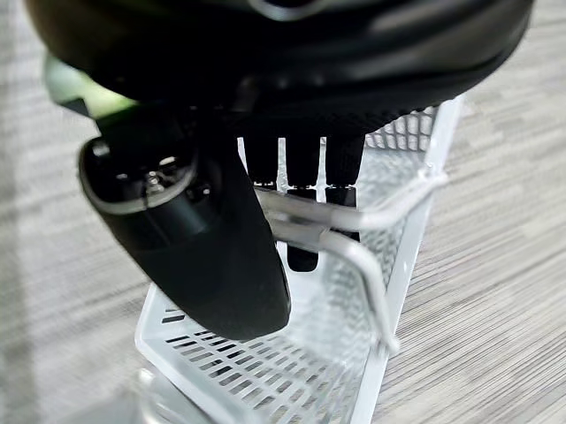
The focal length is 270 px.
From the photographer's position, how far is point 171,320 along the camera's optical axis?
0.363 metres

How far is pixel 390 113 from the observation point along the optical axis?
0.202 feet

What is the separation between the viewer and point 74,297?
1.819ft

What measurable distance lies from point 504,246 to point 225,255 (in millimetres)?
728

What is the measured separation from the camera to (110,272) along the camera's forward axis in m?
0.572

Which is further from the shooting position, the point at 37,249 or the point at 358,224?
the point at 37,249

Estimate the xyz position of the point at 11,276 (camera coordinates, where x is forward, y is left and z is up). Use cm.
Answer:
(56.1, 57.5, -12.0)

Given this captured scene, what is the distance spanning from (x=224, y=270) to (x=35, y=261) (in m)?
0.729

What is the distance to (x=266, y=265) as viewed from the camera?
7.5cm

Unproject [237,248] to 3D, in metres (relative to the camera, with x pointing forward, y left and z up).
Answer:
(0.064, 0.011, -0.007)

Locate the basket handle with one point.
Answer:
(355,253)

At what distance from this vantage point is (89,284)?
1.848ft

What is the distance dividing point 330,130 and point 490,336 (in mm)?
660

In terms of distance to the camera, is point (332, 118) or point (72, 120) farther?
point (72, 120)

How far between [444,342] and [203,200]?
2.035ft

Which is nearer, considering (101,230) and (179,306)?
(179,306)

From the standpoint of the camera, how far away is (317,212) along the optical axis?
10.5 cm

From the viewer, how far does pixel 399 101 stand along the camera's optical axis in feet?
0.184
